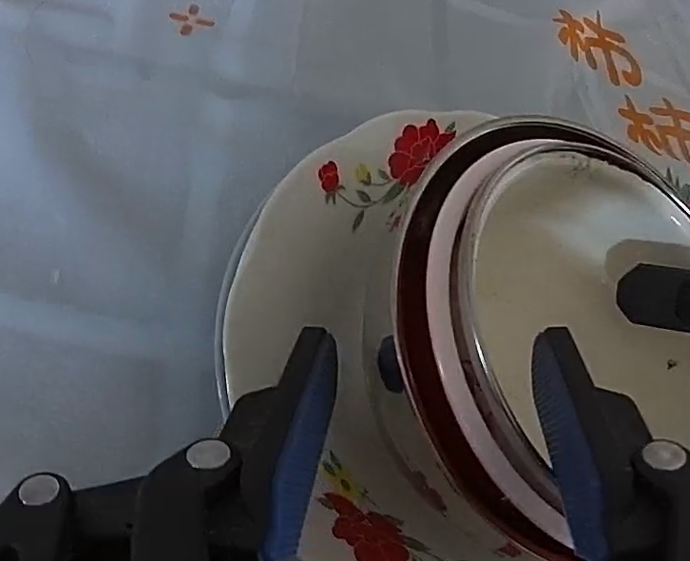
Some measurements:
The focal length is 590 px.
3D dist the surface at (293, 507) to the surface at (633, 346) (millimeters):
123
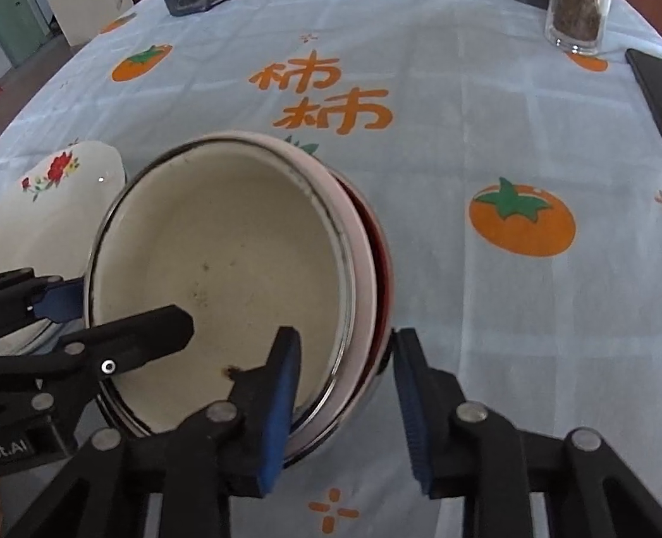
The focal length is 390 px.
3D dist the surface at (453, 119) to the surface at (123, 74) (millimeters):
411
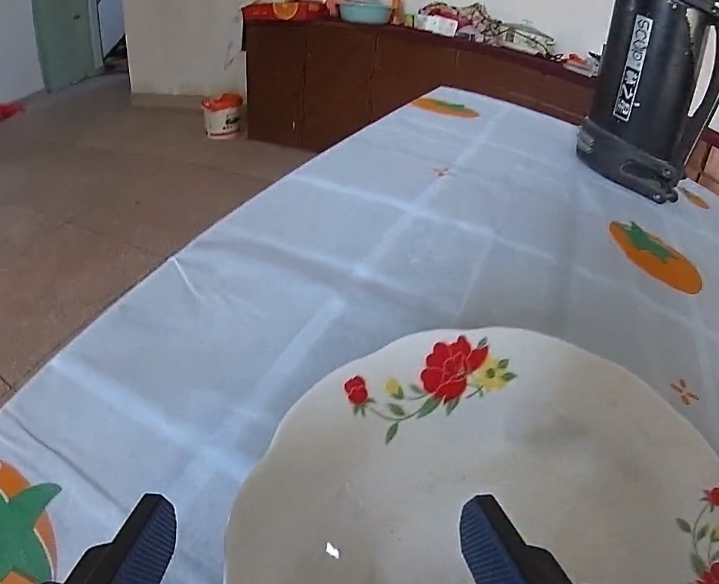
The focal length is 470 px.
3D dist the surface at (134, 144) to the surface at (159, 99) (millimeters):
914
